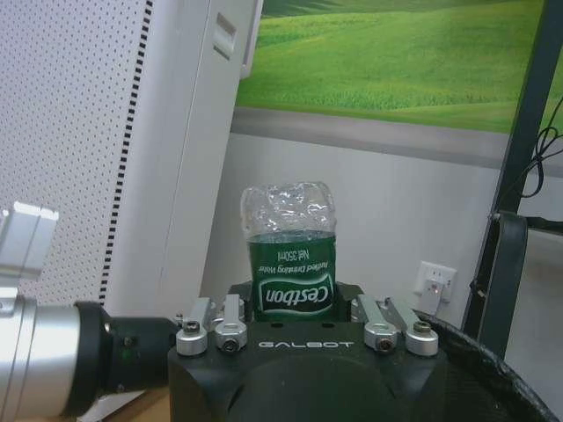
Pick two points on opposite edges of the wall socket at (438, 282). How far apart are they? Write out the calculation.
Real span ≈ 8.4 cm
Edge pixels: (417, 277), (452, 286)
Span in pixels = √((452 - 417)² + (286 - 277)²) = 36 px
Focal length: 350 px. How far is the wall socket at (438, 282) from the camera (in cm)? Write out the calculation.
Distance from the camera = focal length × real span / span in pixels = 350 × 8.4 / 36 = 81.7 cm
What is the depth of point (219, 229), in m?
1.13
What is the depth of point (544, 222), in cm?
54.6
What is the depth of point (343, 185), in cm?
95.9
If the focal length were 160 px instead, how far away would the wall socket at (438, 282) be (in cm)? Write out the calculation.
Distance from the camera = focal length × real span / span in pixels = 160 × 8.4 / 36 = 37.3 cm
